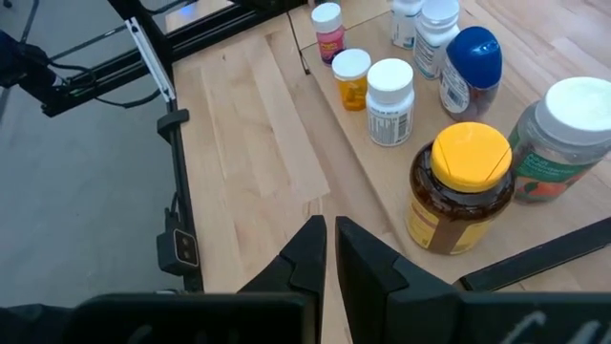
A hand reaching in from which edge of the photo is more likely to knock the white cap seen at 574,109, right or left?
right
Would the white cap seen at 574,109 appear on the right or left if this photo were shown unmirrored?
right
Assuming grippers parked at each side edge of the image and the closer one picks things up, will the left gripper pick up the yellow cap seen at 472,151?
no
If the picture were mirrored top-to-bottom, would the yellow cap seen at 472,151 then sit nearer the top edge than the white-capped medicine bottle seen at 389,98?
yes
